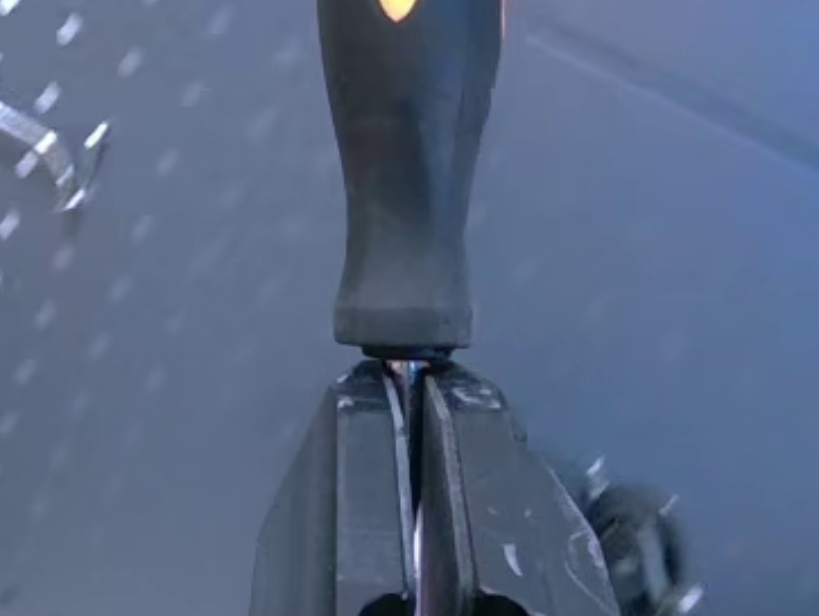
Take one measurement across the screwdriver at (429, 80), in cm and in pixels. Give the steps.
Actual span ≈ 2.1 cm
Endpoints: (326, 80), (494, 80)
Span in the image = 494 - 326 = 168 px
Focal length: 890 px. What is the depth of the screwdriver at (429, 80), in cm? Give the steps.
Depth = focal length * actual span / span in the image = 890 * 2.1 / 168 = 11.1 cm
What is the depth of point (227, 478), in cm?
31.9
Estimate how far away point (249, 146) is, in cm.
28.5
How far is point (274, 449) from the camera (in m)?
0.311
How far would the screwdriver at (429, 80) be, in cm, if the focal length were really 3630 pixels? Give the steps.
Depth = focal length * actual span / span in the image = 3630 * 2.1 / 168 = 45.4 cm
